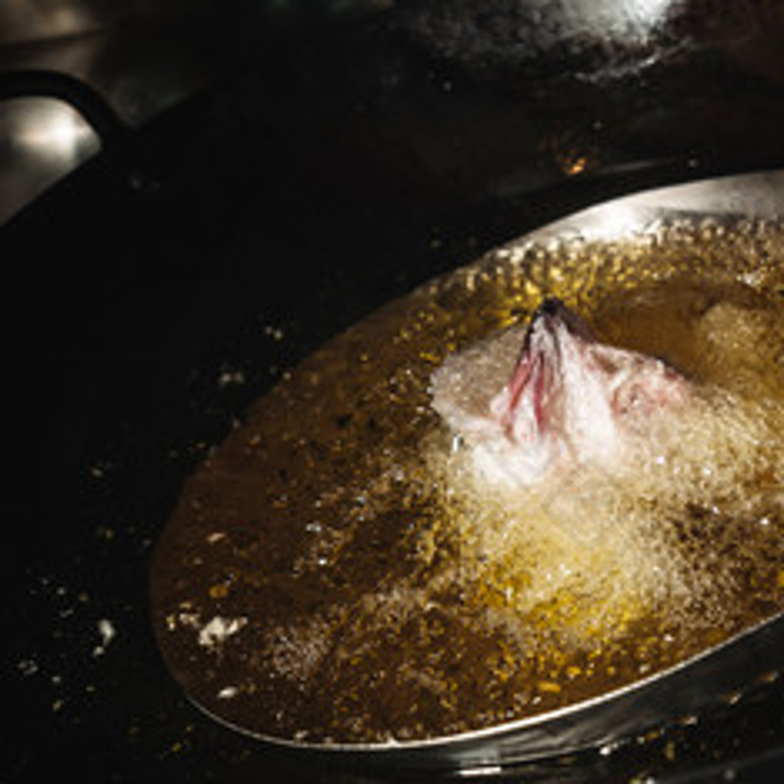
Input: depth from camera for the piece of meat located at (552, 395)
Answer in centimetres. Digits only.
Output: 70.1
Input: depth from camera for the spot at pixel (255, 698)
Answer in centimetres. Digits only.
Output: 68.1
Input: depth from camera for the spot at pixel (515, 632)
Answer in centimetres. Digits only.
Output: 67.6
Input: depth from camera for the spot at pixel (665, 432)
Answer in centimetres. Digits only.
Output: 70.5
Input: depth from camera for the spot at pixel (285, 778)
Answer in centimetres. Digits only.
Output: 65.8
